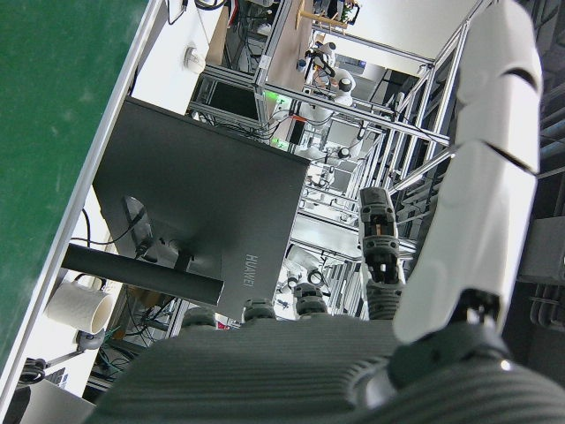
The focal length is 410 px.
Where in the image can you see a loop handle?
[89,277]

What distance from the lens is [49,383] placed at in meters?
0.761

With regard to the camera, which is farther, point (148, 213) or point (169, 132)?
point (148, 213)

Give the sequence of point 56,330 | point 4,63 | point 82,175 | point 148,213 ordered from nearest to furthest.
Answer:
1. point 4,63
2. point 82,175
3. point 148,213
4. point 56,330

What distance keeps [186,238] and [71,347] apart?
532 millimetres

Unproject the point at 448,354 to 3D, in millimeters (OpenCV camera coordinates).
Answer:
(29, 24, 71)

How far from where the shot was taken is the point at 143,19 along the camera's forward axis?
0.880 feet

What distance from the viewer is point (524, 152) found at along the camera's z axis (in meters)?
0.076

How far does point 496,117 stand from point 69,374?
1.131 meters

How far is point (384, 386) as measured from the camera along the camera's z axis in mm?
79

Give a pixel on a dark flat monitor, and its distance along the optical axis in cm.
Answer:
[204,222], 60.9 cm

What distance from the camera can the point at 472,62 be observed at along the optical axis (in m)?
0.087

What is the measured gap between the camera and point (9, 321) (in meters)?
0.235

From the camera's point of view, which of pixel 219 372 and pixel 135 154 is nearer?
pixel 219 372

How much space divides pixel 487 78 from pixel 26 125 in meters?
0.211

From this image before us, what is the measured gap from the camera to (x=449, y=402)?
0.202 ft

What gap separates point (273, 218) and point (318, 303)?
32.5 centimetres

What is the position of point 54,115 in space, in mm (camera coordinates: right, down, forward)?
(-124, -54, 220)

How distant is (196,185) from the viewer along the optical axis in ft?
1.803
